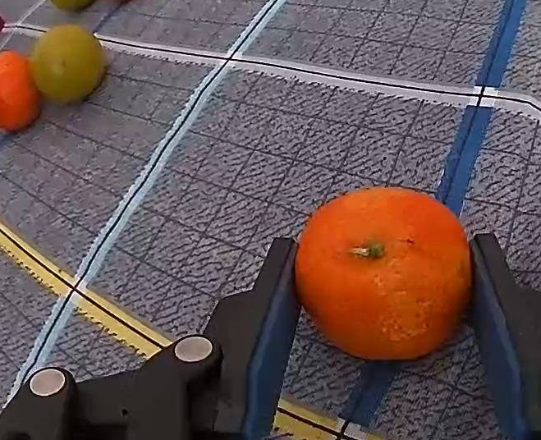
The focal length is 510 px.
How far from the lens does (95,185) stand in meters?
0.190

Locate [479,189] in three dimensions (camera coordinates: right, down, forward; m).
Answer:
(0.058, -0.008, 0.132)

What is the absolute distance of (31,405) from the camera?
0.234ft

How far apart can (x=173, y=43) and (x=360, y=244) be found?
0.161m

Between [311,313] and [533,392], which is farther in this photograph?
[311,313]

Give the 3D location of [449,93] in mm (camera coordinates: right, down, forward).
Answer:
(58, -41, 152)

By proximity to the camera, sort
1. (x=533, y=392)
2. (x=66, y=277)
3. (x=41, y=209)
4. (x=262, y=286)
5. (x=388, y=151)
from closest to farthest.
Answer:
(x=533, y=392), (x=262, y=286), (x=388, y=151), (x=66, y=277), (x=41, y=209)

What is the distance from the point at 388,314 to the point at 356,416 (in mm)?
34

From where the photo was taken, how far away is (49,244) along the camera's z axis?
0.601 feet

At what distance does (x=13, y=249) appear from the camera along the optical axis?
190 millimetres

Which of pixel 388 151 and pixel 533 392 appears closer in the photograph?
pixel 533 392

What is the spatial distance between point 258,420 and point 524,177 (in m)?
0.100

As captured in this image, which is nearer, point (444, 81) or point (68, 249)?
point (444, 81)

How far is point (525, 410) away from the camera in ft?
0.210

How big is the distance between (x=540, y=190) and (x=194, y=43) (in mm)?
160

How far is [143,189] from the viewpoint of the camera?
179 millimetres

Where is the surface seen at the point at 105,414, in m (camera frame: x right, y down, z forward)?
(-0.028, 0.032, 0.075)

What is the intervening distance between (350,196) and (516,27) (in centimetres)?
10.3

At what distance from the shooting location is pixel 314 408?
0.120 metres

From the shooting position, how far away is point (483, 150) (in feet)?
0.450

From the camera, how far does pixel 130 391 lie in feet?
0.263

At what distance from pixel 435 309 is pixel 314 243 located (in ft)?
0.095

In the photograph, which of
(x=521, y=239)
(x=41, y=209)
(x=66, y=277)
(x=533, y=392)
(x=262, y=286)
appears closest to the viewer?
(x=533, y=392)
